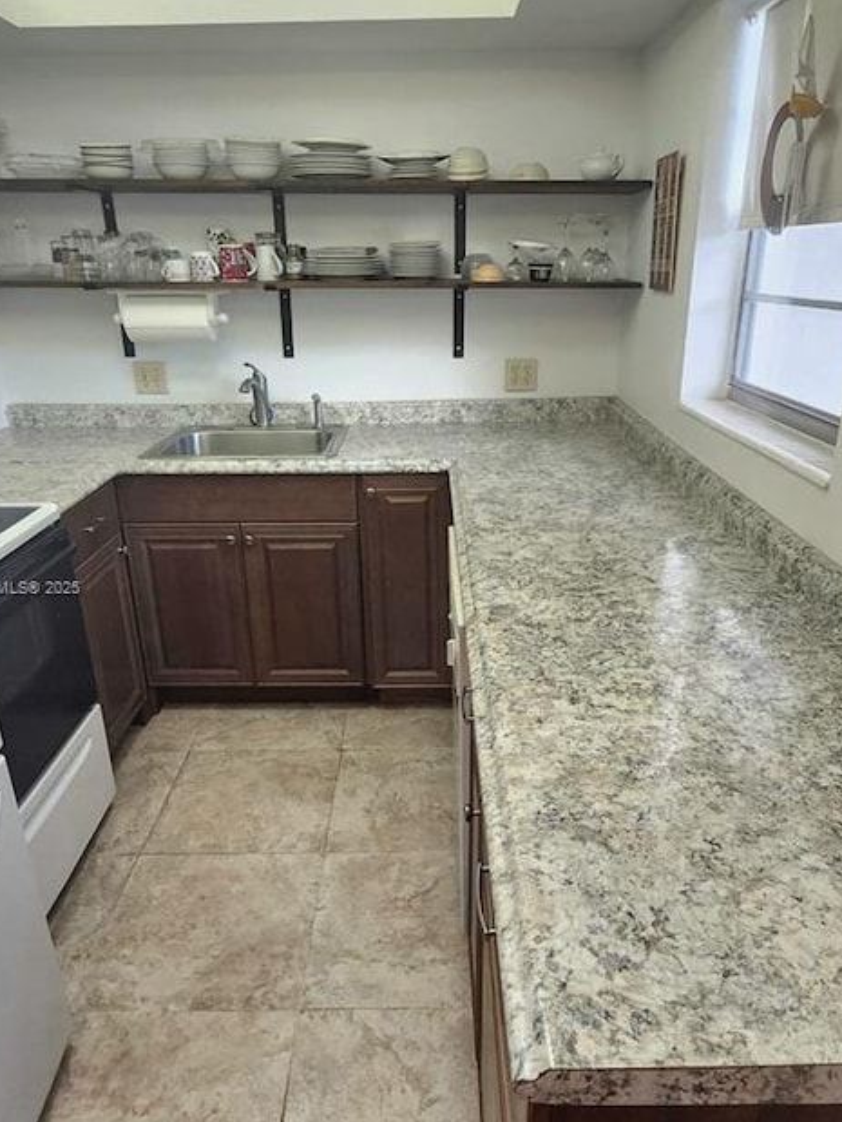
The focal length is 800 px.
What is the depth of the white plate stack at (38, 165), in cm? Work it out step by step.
Opposite edges: (6, 164), (80, 164)
Actual size ≈ 23.4 cm
Size in the image = 80 − 6 = 74 px
Distance = focal length × actual size ÷ size in the image = 800 × 23.4 ÷ 74 = 253.0 cm
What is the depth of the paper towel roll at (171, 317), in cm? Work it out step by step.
Opposite edges: (117, 317), (226, 317)
Actual size ≈ 36.3 cm
Size in the image = 226 − 117 = 109 px
Distance = focal length × actual size ÷ size in the image = 800 × 36.3 ÷ 109 = 266.4 cm
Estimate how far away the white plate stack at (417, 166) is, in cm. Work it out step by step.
Opposite edges: (377, 162), (449, 160)
Actual size ≈ 23.0 cm
Size in the image = √((449 − 377)² + (162 − 160)²) = 72 px
Distance = focal length × actual size ÷ size in the image = 800 × 23.0 ÷ 72 = 255.6 cm
